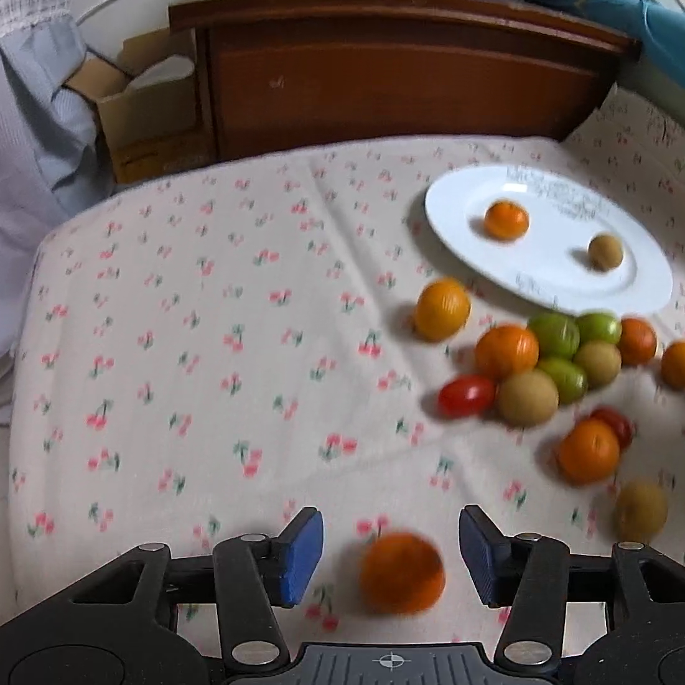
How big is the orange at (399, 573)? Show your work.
Physical size ≈ 3.2 cm
Edge pixels: (359, 573), (445, 573)
Size in the image = 445 - 359 = 86 px
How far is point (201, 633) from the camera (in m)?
0.16
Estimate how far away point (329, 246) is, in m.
0.30
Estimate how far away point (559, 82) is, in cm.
40.3
